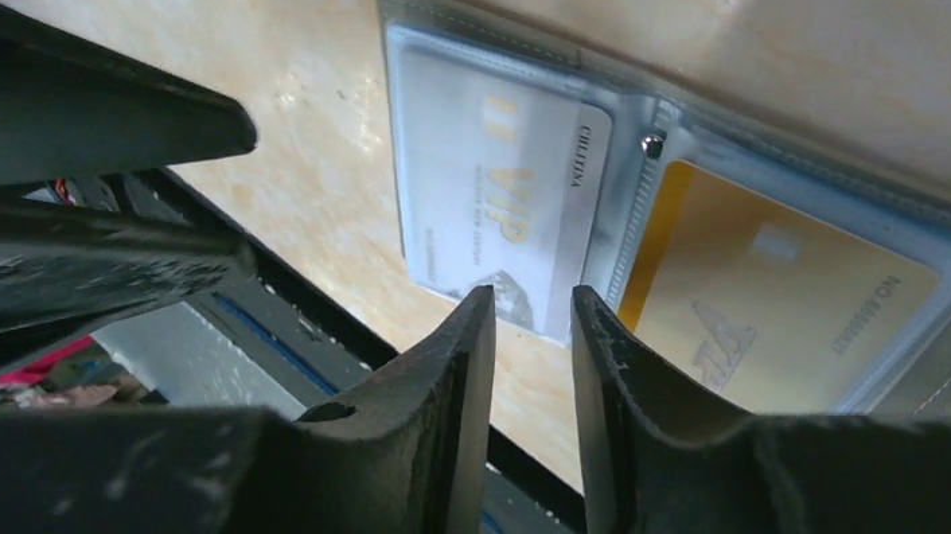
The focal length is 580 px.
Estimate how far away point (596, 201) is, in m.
0.141
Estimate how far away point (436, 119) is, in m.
0.151
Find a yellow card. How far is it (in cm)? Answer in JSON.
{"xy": [768, 299], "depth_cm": 12.8}
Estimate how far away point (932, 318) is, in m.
0.119
